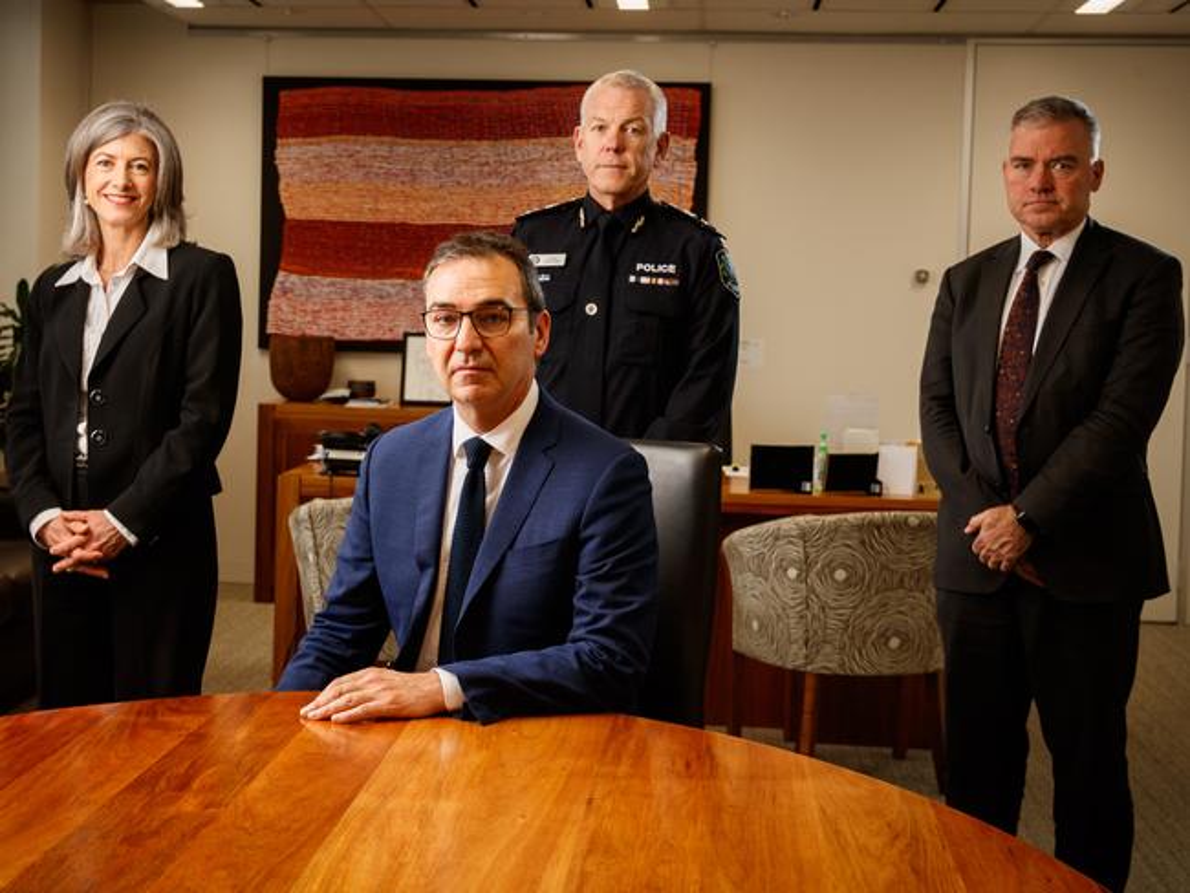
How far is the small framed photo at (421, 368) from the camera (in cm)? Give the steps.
Edges: (421, 332), (421, 405)
True size ≈ 34.2 cm
Size in the image = 405 - 332 = 73 px
Focal length ≈ 1320 px
Distance from the camera = focal length × true size / size in the image = 1320 × 34.2 / 73 = 618.4 cm
